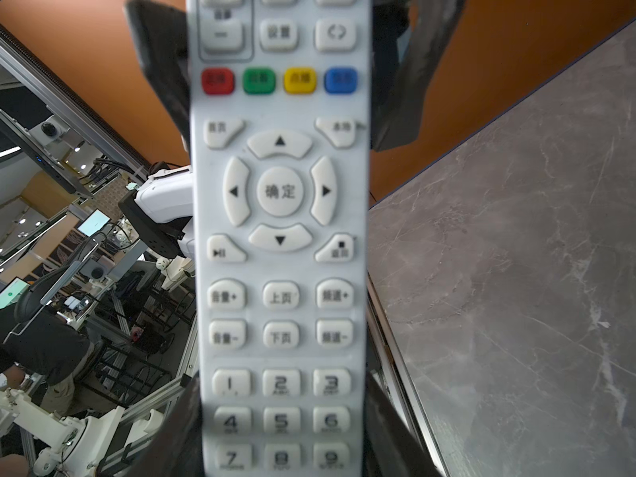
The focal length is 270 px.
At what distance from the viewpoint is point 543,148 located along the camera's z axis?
47.4cm

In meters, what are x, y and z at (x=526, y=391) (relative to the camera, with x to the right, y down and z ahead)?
(0.207, 0.144, 0.300)

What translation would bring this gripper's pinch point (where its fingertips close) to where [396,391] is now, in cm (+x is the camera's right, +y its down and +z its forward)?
(11.2, 14.1, 27.7)

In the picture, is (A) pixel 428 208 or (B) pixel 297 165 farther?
(A) pixel 428 208

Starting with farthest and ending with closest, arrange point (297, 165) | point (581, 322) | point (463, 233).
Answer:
point (463, 233)
point (581, 322)
point (297, 165)

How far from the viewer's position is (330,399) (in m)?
0.079

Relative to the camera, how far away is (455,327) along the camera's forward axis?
0.378 metres

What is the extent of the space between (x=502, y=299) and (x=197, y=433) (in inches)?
15.50

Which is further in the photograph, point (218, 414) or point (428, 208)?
point (428, 208)

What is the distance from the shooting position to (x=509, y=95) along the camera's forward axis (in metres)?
0.633

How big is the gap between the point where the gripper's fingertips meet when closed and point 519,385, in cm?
31.6

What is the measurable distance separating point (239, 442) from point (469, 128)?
2.456ft

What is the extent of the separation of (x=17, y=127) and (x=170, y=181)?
461mm

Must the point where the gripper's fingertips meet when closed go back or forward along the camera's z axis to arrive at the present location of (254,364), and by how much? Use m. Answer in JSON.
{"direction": "back", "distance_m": 0.019}

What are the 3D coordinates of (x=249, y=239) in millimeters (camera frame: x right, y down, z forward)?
(-19, 0, 72)

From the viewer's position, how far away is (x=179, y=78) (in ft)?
0.211

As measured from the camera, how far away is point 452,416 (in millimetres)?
320

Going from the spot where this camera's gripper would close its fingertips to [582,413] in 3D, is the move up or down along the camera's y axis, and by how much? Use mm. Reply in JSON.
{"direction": "down", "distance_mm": 98}

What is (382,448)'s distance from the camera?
0.234ft

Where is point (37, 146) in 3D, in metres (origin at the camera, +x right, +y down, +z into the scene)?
(-0.559, -0.172, 0.468)

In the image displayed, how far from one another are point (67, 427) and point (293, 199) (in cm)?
100.1

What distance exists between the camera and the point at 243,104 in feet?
0.221

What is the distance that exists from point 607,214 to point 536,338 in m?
0.172

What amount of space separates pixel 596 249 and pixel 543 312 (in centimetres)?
9.2

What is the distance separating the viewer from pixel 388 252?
1.763 feet

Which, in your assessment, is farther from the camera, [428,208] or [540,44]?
[540,44]

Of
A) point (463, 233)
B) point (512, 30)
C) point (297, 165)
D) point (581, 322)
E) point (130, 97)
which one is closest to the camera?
point (297, 165)
